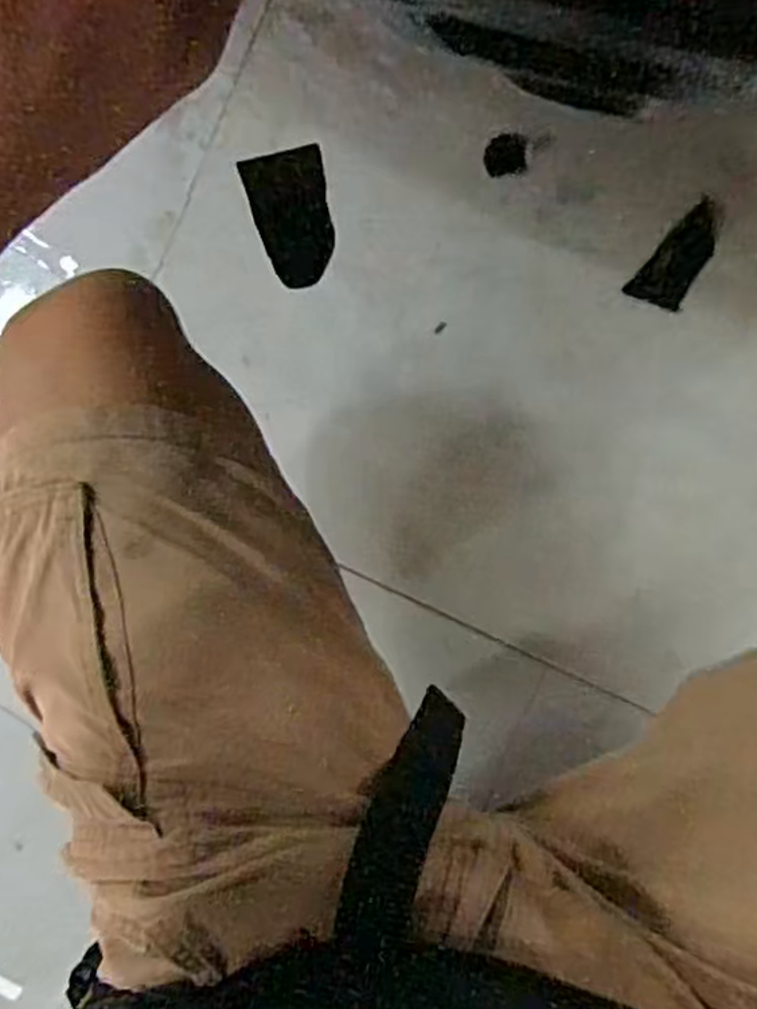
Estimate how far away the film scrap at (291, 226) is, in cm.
68.4
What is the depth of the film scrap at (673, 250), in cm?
64.3
